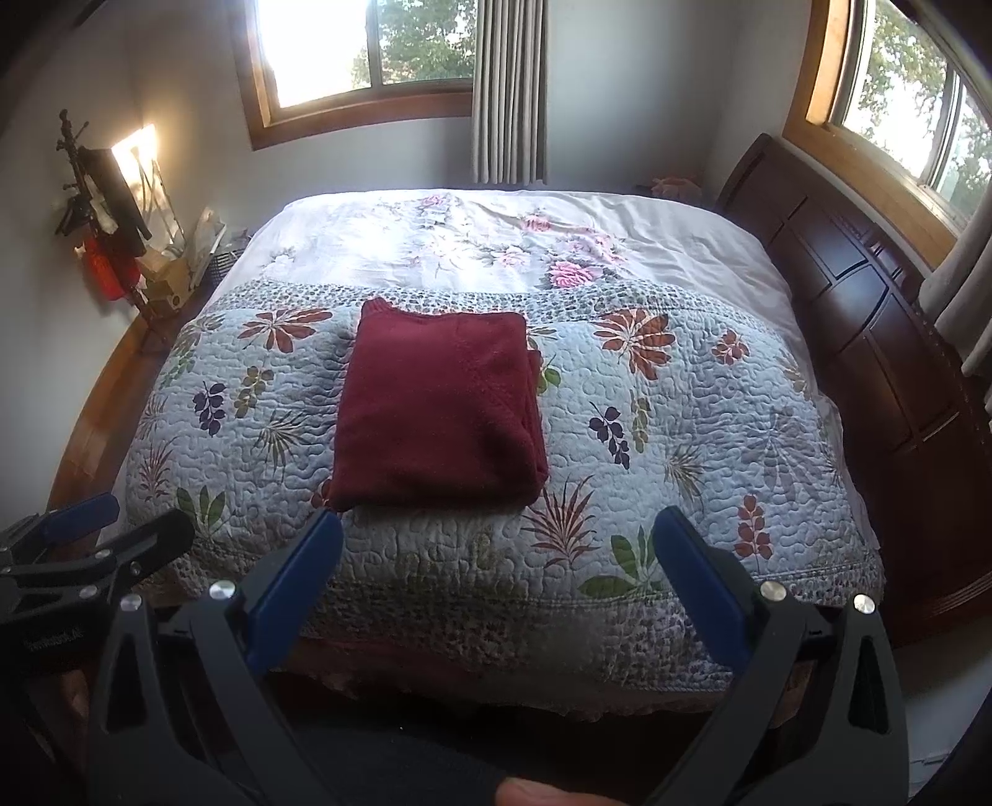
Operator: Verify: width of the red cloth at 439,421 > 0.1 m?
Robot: Yes.
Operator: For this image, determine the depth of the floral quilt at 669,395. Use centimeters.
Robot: Its depth is about 57.2 cm.
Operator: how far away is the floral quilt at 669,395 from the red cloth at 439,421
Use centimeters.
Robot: Roughly 37.3 cm in a straight line.
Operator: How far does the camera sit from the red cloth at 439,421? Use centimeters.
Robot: Close to 44.3 cm.
